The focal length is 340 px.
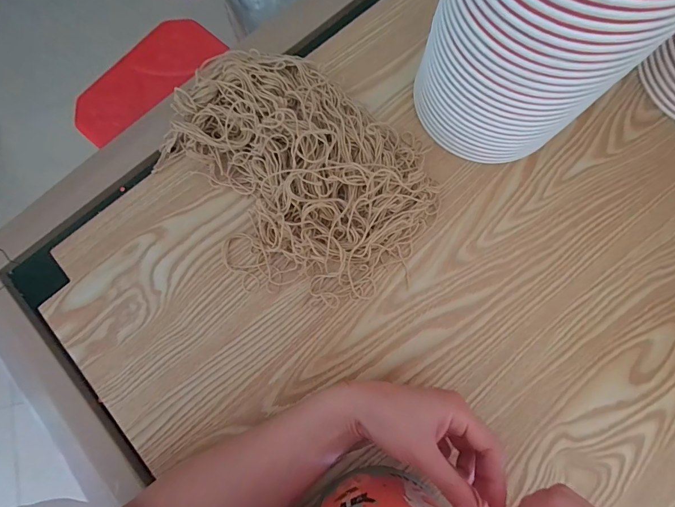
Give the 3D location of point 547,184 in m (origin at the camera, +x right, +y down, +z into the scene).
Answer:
(0.225, -0.074, 0.368)

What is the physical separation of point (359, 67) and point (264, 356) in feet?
1.09

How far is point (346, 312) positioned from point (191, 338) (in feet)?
0.51

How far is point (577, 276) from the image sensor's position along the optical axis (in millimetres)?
348

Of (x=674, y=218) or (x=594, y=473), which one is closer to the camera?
(x=594, y=473)

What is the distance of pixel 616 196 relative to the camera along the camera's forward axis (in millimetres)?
363

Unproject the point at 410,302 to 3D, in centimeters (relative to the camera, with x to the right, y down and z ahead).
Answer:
(7.4, 5.0, 34.5)

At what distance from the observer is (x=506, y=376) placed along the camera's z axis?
332mm

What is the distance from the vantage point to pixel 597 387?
330 mm

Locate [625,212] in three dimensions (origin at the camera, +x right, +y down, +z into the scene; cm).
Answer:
(30.3, -4.3, 36.0)

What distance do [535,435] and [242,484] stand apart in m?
0.27

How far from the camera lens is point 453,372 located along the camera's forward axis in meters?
0.33

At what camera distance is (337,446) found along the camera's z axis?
27.9cm

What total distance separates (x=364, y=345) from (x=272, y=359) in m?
0.09

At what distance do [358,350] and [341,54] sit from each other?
1.090 ft

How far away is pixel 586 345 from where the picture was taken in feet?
1.10

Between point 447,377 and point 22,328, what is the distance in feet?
1.50

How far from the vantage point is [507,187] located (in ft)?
1.20

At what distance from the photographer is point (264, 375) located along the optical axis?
335 mm

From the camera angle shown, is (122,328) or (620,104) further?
(620,104)
